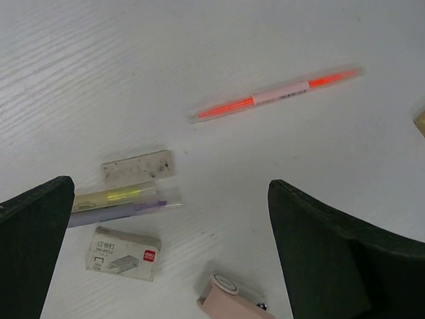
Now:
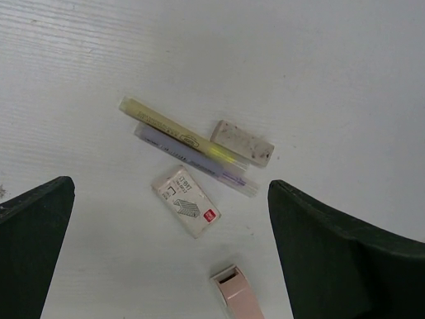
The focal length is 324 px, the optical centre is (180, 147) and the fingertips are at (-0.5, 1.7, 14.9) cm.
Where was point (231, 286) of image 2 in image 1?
[212, 301]
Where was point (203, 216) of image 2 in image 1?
[143, 260]
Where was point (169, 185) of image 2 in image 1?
[93, 256]
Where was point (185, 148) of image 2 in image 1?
[86, 214]
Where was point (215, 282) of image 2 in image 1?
[198, 303]
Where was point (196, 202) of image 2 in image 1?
[129, 253]
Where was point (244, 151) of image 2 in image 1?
[141, 177]
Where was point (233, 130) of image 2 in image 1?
[116, 168]
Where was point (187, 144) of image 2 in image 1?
[85, 210]
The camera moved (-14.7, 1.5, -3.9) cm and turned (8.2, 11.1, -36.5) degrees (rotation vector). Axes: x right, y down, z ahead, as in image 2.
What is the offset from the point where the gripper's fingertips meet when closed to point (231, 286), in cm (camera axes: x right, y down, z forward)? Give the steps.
Match in image 1: (212, 301)
Lens distortion: small
Without the rotation = (212, 301) rotated by (-8.2, -11.1, 36.5) degrees = (28, 332)
Disparity in x = 28 - 231 = -203 px
Pixels from centre = 28 - 180 = -152 px
Depth = (focal length * move right - pixels from centre * move ahead) / disparity = (324 * (-14.7) - (-152) * (-3.9)) / (-203) = (-4762.8 - 592.8) / (-203) = -5355.6 / (-203) = 26.4 cm
Right of the camera = (x - centre x) * depth / focal length = (231 - 180) * 26.4 / 324 = 4.2 cm
Down from the camera = (y - centre y) * depth / focal length = (286 - 147) * 26.4 / 324 = 11.3 cm
From the fingertips = (right, down, depth) - fingertips = (4.2, 11.3, 26.4) - (-0.5, 1.7, 14.9) = (4.7, 9.6, 11.5) cm
Would closing now pinch that exact spot? no
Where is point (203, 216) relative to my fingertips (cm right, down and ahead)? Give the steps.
Match in image 1: (143, 260)
Lens distortion: small
Without the rotation = (143, 260) rotated by (-8.2, -11.1, 36.5) degrees = (-7, 249)
Disparity in x = -7 - 203 = -210 px
Pixels from centre = -7 - 180 = -187 px
Depth = (focal length * move right - pixels from centre * move ahead) / disparity = (324 * (-14.7) - (-187) * (-3.9)) / (-210) = (-4762.8 - 729.3) / (-210) = -5492.1 / (-210) = 26.2 cm
Right of the camera = (x - centre x) * depth / focal length = (203 - 180) * 26.2 / 324 = 1.9 cm
Down from the camera = (y - centre y) * depth / focal length = (216 - 147) * 26.2 / 324 = 5.6 cm
From the fingertips = (right, down, depth) - fingertips = (1.9, 5.6, 26.2) - (-0.5, 1.7, 14.9) = (2.4, 3.9, 11.3) cm
Would closing now pinch that exact spot? no
